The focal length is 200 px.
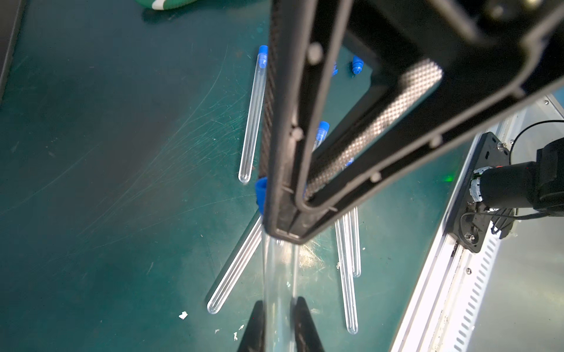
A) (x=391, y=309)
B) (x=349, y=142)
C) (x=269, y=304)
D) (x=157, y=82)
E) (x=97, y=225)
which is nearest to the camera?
(x=349, y=142)

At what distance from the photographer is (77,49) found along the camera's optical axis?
0.194 meters

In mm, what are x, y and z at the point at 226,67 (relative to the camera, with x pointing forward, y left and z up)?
(232, 63, 128)

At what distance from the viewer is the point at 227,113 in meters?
0.229

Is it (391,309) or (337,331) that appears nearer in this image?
(337,331)

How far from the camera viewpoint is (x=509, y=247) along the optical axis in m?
0.344

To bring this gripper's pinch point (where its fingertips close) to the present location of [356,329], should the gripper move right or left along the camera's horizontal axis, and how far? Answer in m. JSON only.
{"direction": "right", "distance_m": 0.100}

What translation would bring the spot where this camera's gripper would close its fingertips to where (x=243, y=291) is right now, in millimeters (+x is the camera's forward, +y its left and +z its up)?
(125, 40, -63)

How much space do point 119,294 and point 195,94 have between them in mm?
205

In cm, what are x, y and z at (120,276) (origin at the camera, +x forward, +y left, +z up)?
(19.0, 15.4, -8.4)

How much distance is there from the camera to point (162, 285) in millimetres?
199

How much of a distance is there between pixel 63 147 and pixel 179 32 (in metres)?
0.161

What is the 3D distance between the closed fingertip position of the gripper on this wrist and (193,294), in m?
0.155

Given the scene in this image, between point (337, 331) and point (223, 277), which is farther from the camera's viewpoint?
point (337, 331)

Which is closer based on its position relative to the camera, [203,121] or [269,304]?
[269,304]

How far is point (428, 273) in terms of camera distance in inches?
11.59

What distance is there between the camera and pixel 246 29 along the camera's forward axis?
0.794 ft

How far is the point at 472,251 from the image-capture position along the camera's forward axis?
310 mm

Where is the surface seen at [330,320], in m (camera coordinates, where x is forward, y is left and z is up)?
(0.248, -0.065, -0.162)

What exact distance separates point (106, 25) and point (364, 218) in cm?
36.1

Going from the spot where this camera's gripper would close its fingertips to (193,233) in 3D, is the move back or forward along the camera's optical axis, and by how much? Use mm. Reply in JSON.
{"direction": "forward", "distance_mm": 115}

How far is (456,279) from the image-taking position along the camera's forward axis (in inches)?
12.07

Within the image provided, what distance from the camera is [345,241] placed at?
26.0 cm

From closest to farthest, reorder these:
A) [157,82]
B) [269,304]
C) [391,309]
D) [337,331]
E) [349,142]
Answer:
[349,142] → [269,304] → [157,82] → [337,331] → [391,309]

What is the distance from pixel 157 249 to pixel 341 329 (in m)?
0.237

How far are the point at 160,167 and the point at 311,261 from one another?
0.200 metres

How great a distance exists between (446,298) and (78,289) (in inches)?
18.18
